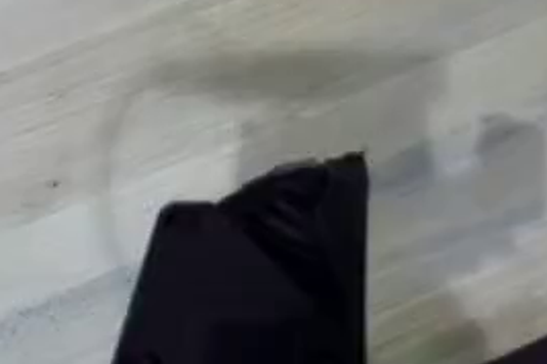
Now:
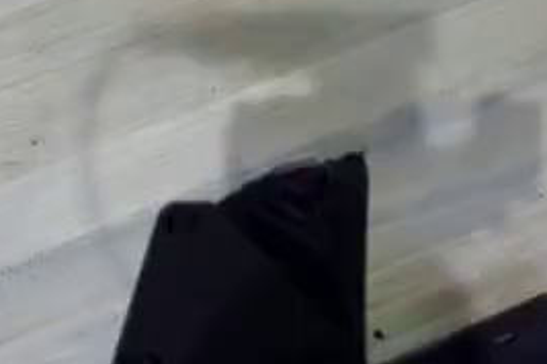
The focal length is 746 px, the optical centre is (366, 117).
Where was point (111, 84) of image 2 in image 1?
[130, 127]
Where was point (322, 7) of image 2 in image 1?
[335, 49]
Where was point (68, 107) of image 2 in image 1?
[88, 149]
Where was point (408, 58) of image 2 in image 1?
[420, 97]
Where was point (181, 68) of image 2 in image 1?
[198, 110]
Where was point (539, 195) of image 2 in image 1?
out of view
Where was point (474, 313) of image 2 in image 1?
[489, 351]
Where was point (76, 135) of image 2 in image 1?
[96, 177]
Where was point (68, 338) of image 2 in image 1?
out of view
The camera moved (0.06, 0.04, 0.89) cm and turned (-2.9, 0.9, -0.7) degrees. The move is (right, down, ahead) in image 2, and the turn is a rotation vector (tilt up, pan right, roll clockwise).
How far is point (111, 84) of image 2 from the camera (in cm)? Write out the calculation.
Match in image 1: (130, 127)
Lens distortion: small
Corrected for the turn = (130, 127) rotated by (2.9, -0.9, 0.7) degrees = (117, 86)
Shift in x = 117 - 111 = 6 px, too small to triangulate
Depth by eye ≈ 45.2 cm
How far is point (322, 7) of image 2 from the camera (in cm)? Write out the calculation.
Match in image 1: (335, 49)
Lens distortion: small
Corrected for the turn = (335, 49) rotated by (2.9, -0.9, 0.7) degrees = (324, 10)
Shift in y = 10 - 7 = 3 px, too small to triangulate
Depth by eye ≈ 46.4 cm
